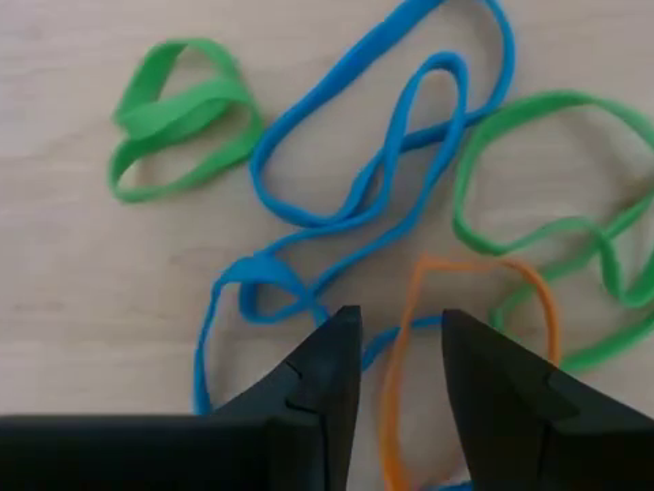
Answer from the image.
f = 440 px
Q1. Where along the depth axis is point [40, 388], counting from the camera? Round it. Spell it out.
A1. Twelve centimetres

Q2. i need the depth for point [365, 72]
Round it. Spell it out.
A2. Eleven centimetres

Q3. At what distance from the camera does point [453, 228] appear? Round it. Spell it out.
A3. Eleven centimetres

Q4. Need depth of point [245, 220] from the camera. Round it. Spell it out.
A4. Eleven centimetres

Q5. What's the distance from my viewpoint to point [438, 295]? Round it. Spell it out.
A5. Eleven centimetres

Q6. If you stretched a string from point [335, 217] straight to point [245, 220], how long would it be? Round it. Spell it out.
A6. Two centimetres

